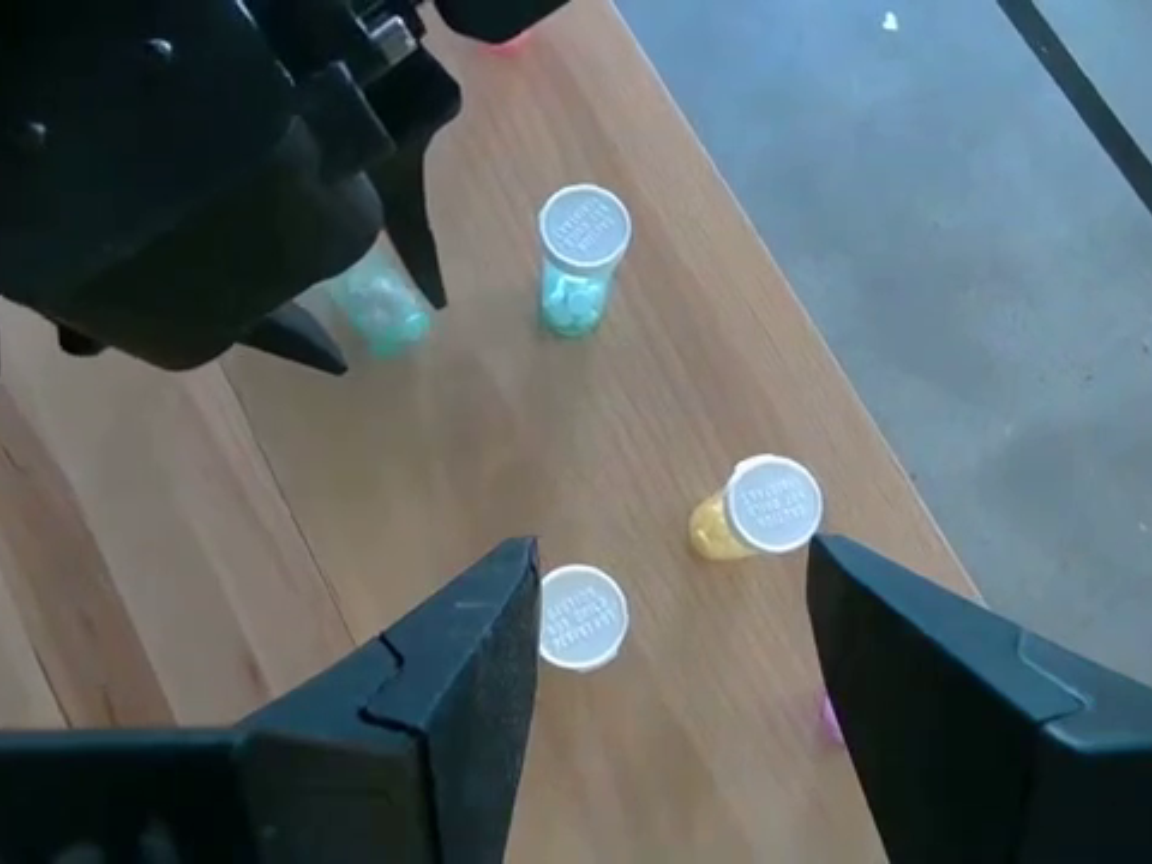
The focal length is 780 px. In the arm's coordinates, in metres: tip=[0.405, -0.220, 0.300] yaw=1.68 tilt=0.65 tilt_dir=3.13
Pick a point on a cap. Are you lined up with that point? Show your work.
Cap: pixel (584, 608)
Going straight down, the gripper lands at: (620, 604)
Gap right in the picture ≈ -0.009 m
Gap up in the picture ≈ -0.001 m
Picture right, in the arm's axes = (cos(yaw), sin(yaw)) = (cos(1.68), sin(1.68)) = (-0.109, 0.994)
Picture up, in the arm's axes = (-sin(yaw), cos(yaw)) = (-0.994, -0.109)
Move = gap right * picture right + gap up * picture up = -0.009 * (-0.109, 0.994) + (-0.001) * (-0.994, -0.109) = (0.002, -0.009) m
Target = tip + move = (0.405, -0.220) + (0.002, -0.009) = (0.407, -0.229) m
Length of the move = sqrt(0.002^2 + (-0.009)^2) = 0.009 m
Lined up (within 0.02 m)? 0.009 < 0.02, so yes
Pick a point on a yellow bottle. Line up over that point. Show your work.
Yellow bottle: pixel (759, 517)
Going straight down, the gripper lands at: (620, 604)
Gap right in the picture ≈ 0.038 m
Gap up in the picture ≈ 0.024 m
Picture right, in the arm's axes = (cos(yaw), sin(yaw)) = (cos(1.68), sin(1.68)) = (-0.109, 0.994)
Picture up, in the arm's axes = (-sin(yaw), cos(yaw)) = (-0.994, -0.109)
Move = gap right * picture right + gap up * picture up = 0.038 * (-0.109, 0.994) + 0.024 * (-0.994, -0.109) = (-0.028, 0.035) m
Target = tip + move = (0.405, -0.220) + (-0.028, 0.035) = (0.377, -0.185) m
Length of the move = sqrt((-0.028)^2 + 0.035^2) = 0.045 m
Lined up before moving (within 0.02 m)? 0.045 >= 0.02, so no
